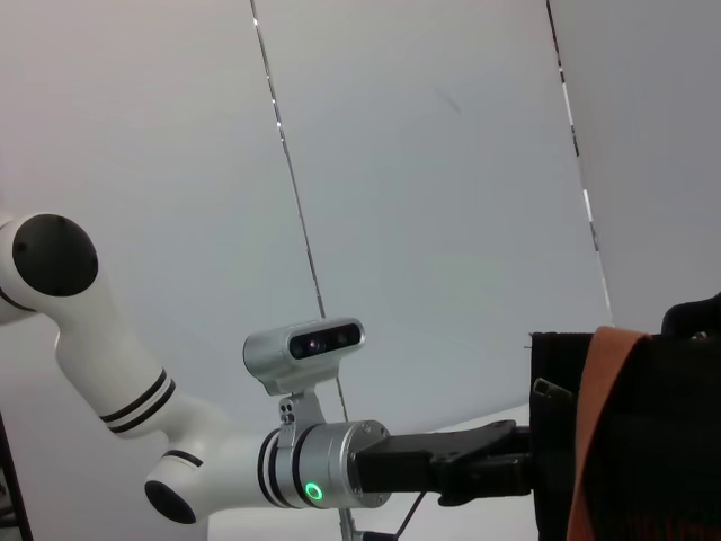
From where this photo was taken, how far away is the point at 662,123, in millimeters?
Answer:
813 mm.
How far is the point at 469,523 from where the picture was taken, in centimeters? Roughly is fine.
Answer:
62 cm.
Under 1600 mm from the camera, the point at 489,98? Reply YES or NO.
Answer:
YES.
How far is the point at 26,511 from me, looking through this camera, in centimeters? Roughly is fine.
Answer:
80 cm.
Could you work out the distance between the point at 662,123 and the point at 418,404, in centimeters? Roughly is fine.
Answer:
46 cm.
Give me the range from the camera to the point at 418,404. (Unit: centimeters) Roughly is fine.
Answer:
92 cm.
